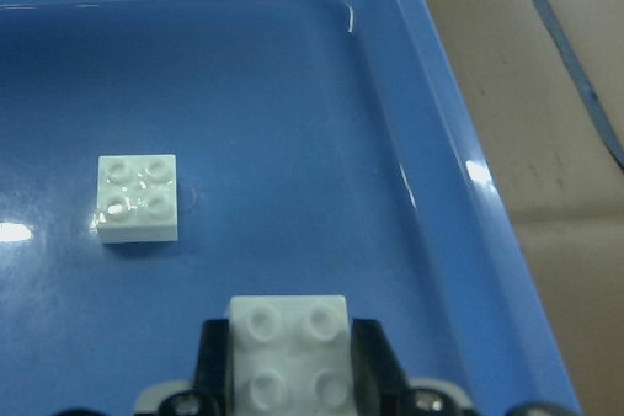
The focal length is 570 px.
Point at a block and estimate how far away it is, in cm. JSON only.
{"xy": [138, 188], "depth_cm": 23.3}
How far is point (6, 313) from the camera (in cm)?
22.3
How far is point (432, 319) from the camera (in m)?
0.242
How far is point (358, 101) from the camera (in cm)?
29.2
